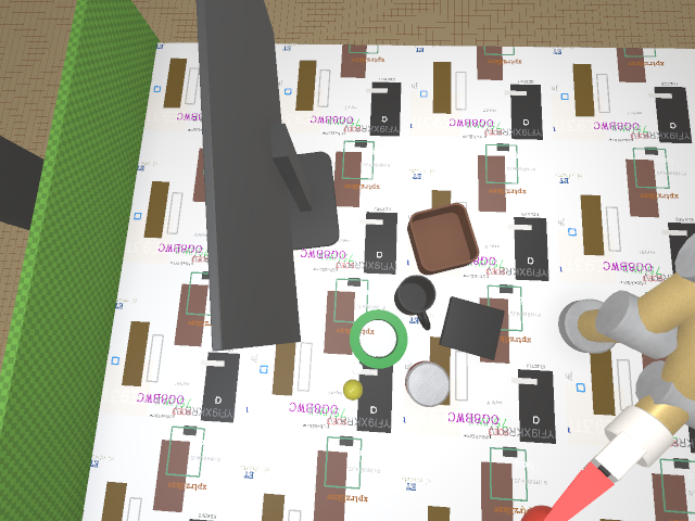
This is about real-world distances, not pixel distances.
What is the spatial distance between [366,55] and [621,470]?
0.95 meters

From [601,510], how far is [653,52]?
99.2cm

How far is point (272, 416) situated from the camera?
80.1cm

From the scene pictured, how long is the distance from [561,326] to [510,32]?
1642 millimetres

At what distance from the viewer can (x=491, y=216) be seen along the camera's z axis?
0.86 metres

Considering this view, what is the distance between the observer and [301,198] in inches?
30.92

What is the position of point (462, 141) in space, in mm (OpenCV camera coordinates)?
(259, -269, 892)

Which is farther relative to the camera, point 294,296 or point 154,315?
point 154,315

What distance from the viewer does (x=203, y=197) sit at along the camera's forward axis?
89.6 cm

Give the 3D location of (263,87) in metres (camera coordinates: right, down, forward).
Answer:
(-0.130, -0.268, 0.610)

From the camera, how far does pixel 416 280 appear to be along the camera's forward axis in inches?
31.09

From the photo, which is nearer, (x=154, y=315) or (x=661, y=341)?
(x=661, y=341)

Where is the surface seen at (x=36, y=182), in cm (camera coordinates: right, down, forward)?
(-122.1, -30.5, 154.9)

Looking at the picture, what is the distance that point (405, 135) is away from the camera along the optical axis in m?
0.90

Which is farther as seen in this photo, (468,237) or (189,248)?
(189,248)

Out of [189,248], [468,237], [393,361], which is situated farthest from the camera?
[189,248]

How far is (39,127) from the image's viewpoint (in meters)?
1.88

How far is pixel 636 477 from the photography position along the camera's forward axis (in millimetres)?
750

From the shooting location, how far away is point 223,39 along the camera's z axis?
1.362 ft

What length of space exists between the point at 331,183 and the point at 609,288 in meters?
0.62

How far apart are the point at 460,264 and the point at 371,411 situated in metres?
0.35

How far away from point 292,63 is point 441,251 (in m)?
0.57

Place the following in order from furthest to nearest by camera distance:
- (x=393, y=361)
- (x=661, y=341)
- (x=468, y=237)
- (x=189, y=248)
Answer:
(x=189, y=248) → (x=468, y=237) → (x=393, y=361) → (x=661, y=341)
